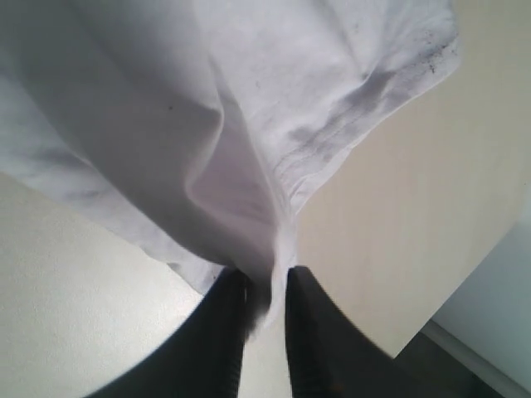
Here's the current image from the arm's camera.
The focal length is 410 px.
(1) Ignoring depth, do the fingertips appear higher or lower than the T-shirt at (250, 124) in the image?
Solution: lower
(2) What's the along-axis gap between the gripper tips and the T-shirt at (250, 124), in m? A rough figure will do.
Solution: 0.09m
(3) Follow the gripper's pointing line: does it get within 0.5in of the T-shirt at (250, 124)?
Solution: no
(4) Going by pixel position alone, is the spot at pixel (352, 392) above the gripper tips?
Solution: no
